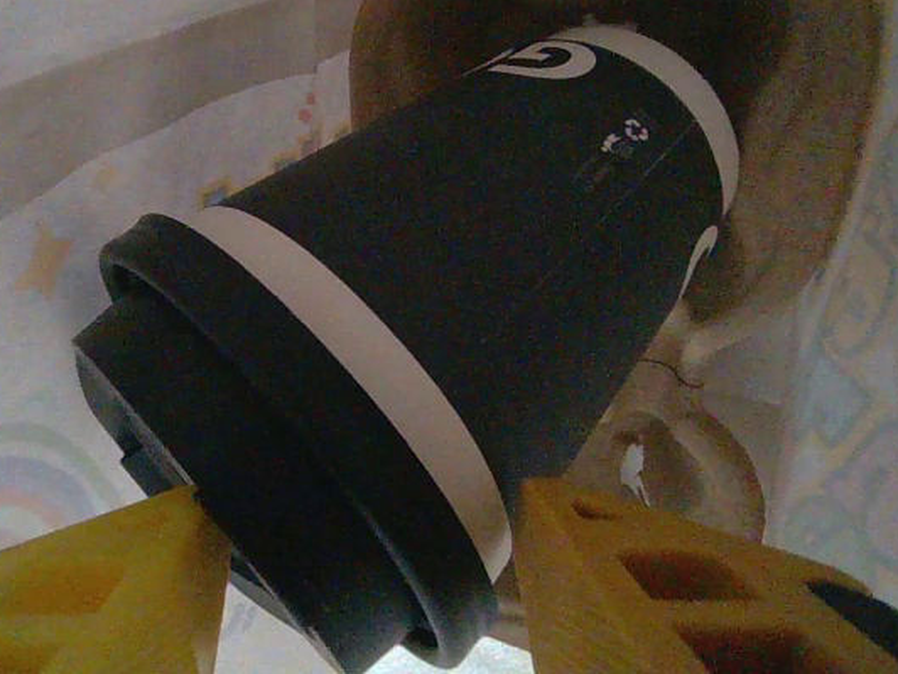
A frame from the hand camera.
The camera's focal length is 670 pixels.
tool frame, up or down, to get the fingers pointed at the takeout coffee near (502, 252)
up
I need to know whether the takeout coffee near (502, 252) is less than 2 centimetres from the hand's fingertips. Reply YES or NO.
NO
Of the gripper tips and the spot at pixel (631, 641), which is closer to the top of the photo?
the gripper tips
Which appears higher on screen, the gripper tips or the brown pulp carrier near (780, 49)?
the brown pulp carrier near (780, 49)
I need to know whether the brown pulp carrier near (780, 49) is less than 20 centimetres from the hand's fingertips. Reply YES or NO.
YES
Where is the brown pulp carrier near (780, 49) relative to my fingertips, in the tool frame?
right: 9.2 centimetres, up: 5.2 centimetres and forward: 8.6 centimetres
